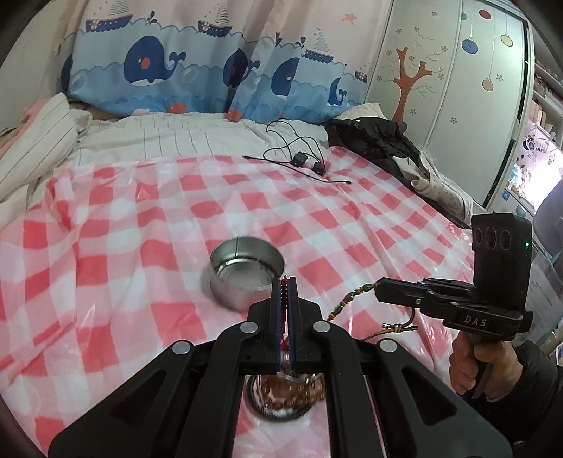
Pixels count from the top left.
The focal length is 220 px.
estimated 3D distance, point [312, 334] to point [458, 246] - 0.63 m
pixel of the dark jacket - [380, 141]
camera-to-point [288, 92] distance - 0.87 m
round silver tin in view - YES
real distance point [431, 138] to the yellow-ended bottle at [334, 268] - no yellow-ended bottle in this image
